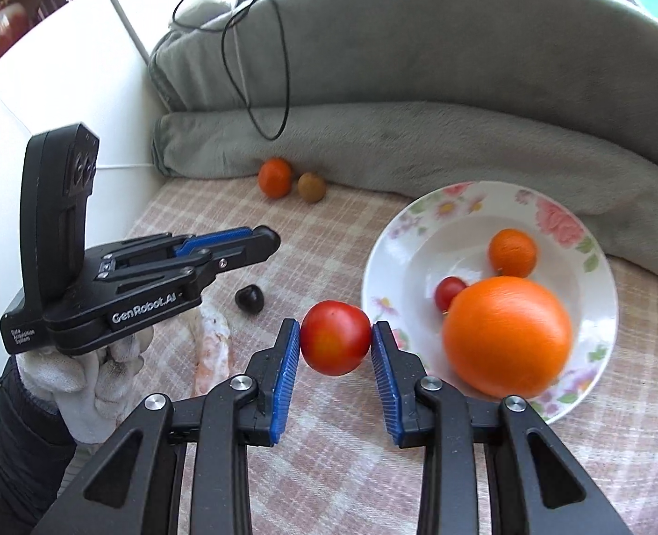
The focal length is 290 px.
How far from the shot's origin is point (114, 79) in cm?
28.7

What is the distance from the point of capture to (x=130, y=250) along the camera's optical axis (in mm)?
162

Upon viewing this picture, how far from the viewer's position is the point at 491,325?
0.385ft

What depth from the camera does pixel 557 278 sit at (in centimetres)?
15.9

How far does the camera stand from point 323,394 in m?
0.185

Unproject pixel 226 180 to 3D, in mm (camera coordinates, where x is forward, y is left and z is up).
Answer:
(359, 138, 116)

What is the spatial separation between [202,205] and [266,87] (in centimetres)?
17.0

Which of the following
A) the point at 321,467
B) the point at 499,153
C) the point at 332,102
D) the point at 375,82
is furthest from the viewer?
the point at 332,102

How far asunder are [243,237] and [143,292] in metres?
0.080

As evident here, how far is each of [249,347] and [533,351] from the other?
0.197 metres

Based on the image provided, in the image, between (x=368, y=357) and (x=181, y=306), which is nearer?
(x=181, y=306)

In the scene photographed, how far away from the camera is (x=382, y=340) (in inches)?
4.12

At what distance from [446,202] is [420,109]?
0.276 feet

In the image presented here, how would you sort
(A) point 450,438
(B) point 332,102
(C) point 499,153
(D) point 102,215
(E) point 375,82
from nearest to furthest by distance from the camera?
(A) point 450,438 → (C) point 499,153 → (E) point 375,82 → (B) point 332,102 → (D) point 102,215

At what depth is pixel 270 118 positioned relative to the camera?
0.932ft

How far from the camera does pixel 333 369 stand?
115mm

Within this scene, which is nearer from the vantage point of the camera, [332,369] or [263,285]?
[332,369]

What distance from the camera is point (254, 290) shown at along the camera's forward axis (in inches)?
8.99

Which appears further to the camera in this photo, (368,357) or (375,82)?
(375,82)

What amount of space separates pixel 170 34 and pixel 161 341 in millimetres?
457

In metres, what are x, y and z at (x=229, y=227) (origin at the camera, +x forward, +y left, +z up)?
(0.304, 0.110, 0.044)

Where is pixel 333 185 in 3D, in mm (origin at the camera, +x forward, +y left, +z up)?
(291, -5, 85)

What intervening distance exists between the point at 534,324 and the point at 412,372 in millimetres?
70
